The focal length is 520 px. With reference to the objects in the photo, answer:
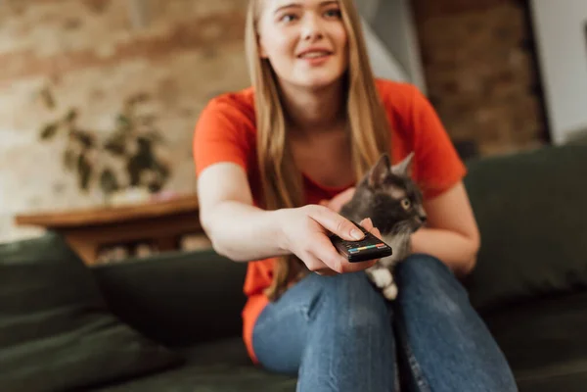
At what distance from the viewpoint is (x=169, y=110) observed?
4.13m

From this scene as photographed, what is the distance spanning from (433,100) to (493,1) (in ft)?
2.96

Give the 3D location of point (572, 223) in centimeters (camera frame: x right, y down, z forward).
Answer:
(72, 7, 134)

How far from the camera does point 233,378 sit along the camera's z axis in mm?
1016

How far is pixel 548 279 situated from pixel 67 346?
1.14m

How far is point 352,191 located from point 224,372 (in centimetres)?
47

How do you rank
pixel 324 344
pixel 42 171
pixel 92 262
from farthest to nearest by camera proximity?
pixel 42 171
pixel 92 262
pixel 324 344

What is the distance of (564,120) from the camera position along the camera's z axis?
12.5 ft

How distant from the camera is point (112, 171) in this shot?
9.11 feet

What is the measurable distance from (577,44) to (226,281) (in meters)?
3.15

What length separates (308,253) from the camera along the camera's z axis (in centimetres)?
63

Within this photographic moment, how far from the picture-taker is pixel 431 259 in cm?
90

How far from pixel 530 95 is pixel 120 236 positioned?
3.36 meters

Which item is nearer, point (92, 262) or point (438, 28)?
point (92, 262)

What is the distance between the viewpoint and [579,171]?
1.40 meters

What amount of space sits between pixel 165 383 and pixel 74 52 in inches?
150

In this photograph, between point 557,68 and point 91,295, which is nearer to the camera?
point 91,295

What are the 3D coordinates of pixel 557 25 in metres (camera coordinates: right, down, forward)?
(1.89, -1.22, 3.72)

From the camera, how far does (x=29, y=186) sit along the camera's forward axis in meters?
4.16

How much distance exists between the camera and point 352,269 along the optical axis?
583 mm

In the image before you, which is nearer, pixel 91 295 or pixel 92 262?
pixel 91 295

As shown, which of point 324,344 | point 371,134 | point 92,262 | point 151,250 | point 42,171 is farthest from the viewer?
point 42,171

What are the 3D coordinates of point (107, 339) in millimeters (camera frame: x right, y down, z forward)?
(-414, 319, 1156)
